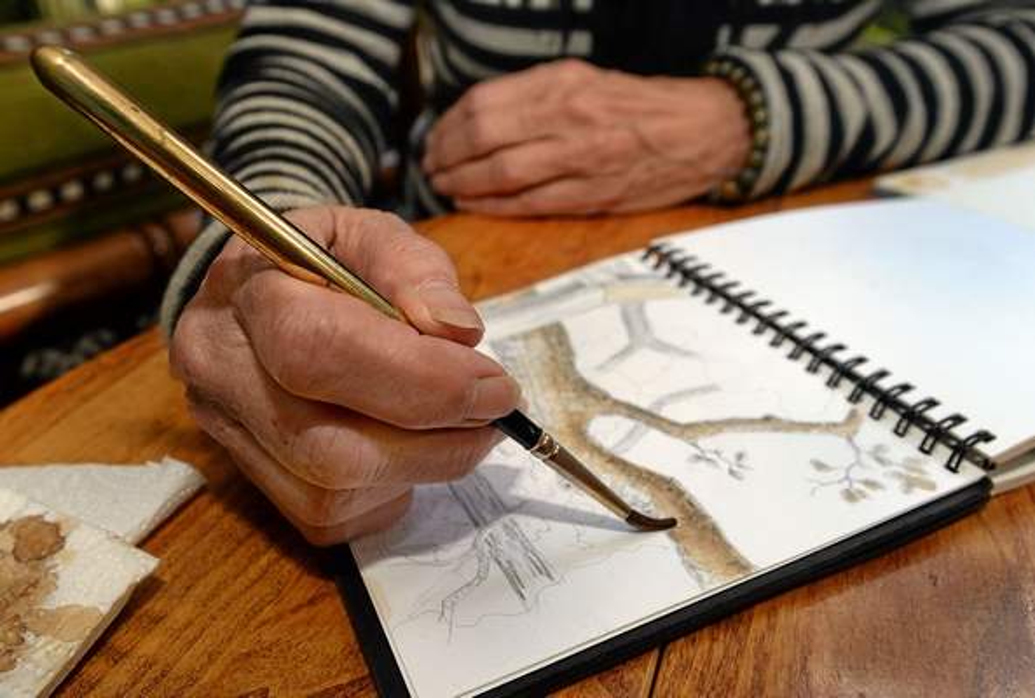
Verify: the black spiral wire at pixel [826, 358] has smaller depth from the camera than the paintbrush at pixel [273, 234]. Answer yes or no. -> no
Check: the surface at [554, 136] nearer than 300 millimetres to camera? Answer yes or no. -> no
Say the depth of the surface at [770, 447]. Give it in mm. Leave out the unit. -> 300
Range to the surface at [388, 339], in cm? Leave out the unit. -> 25.0
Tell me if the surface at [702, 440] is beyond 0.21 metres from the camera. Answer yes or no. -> yes
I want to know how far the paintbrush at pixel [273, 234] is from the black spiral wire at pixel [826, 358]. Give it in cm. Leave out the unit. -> 16.4
